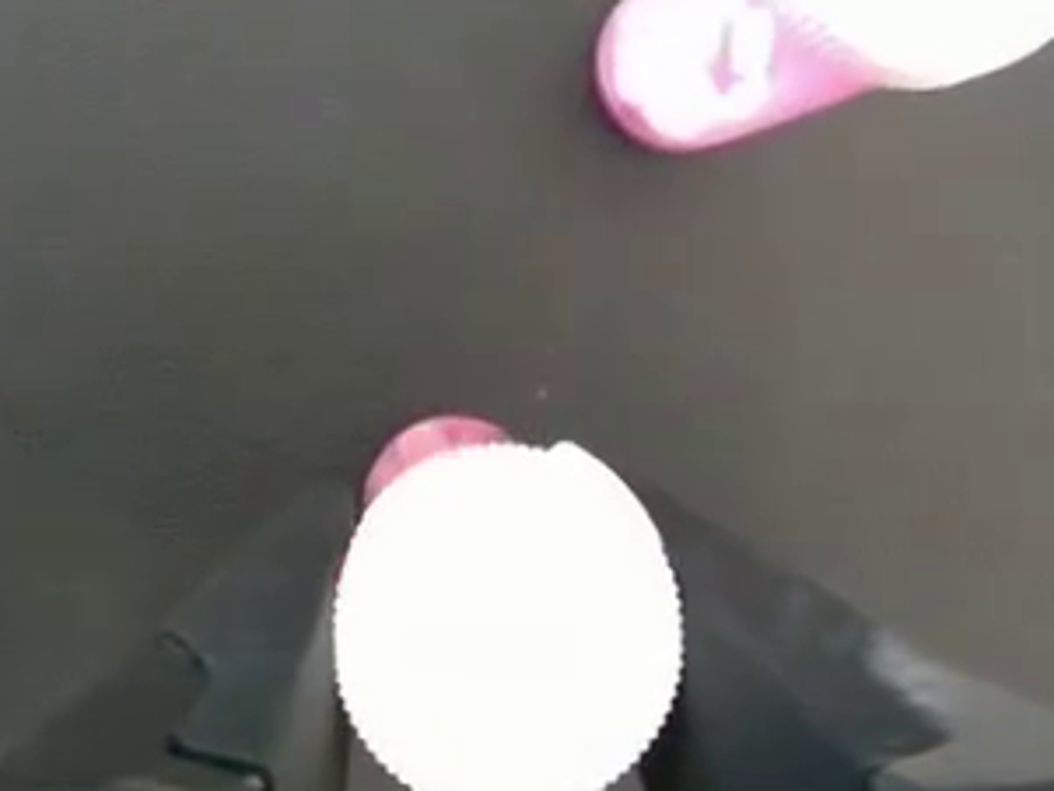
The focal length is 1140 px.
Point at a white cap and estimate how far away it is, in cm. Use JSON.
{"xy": [512, 635], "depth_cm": 7.7}
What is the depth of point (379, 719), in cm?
7.6
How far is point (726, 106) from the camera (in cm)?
11.7
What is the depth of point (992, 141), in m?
0.149
